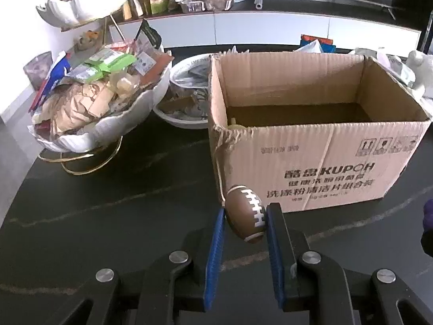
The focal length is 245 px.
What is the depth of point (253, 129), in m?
0.196
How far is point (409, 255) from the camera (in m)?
0.249
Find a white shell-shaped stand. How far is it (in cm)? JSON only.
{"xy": [101, 109], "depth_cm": 29.2}
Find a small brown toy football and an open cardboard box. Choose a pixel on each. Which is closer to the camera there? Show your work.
Small brown toy football: at (246, 213), depth ≈ 11.5 cm
Open cardboard box: at (323, 161), depth ≈ 23.3 cm
Compare the depths: 11.5 < 23.3
Answer: small brown toy football
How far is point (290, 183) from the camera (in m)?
0.253
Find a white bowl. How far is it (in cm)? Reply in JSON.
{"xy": [184, 91], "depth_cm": 40.4}
